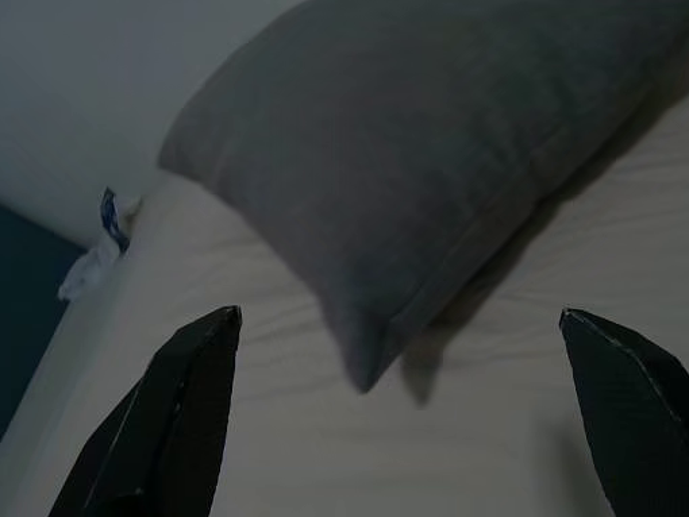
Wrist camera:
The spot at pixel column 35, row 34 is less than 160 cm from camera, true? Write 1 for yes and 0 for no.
1

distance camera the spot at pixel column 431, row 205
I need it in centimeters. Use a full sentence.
The spot at pixel column 431, row 205 sits 25.7 cm from the camera.

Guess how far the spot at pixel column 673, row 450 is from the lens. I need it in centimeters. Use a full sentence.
The range from the camera to the spot at pixel column 673, row 450 is 7.4 cm.

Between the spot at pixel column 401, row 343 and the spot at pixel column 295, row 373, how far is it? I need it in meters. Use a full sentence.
The spot at pixel column 295, row 373 and the spot at pixel column 401, row 343 are 0.096 m apart.

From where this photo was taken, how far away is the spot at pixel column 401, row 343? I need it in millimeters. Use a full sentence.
Measured from the camera, the spot at pixel column 401, row 343 is 266 mm away.

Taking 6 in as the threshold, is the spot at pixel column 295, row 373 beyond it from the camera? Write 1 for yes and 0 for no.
1

